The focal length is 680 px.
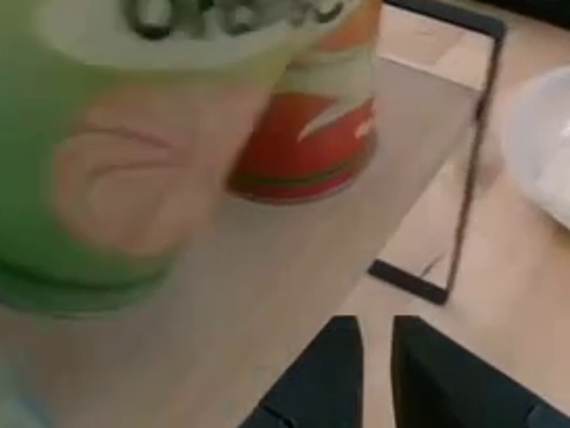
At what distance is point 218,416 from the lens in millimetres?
182

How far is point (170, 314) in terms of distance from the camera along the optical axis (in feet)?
0.68

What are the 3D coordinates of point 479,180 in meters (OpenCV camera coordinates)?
(0.129, -0.022, 0.443)

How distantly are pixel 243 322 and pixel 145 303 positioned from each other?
32 millimetres

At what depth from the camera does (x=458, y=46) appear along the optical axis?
1.798 feet

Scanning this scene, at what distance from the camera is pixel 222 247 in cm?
22.4

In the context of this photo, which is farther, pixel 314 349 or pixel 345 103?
pixel 345 103

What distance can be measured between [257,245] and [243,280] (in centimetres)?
1.5

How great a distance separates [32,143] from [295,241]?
0.11 m

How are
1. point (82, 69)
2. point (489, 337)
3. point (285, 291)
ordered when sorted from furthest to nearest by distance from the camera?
1. point (489, 337)
2. point (285, 291)
3. point (82, 69)

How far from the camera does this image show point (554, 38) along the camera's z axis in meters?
0.55

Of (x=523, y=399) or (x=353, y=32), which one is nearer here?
(x=523, y=399)

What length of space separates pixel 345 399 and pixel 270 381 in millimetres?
118

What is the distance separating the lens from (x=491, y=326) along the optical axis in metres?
0.37

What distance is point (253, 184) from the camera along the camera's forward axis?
0.23 meters

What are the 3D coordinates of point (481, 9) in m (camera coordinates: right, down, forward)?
(0.170, -0.177, 0.584)

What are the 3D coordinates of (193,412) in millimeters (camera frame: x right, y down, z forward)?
(-25, 54, 184)

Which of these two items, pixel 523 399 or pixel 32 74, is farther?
pixel 32 74

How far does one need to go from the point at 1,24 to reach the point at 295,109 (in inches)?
3.94

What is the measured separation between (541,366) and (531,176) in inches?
4.68

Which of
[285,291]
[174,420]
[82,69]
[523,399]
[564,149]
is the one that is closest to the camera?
[523,399]

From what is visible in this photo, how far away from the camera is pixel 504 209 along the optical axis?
42.3 cm

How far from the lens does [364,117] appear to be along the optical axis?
0.743ft
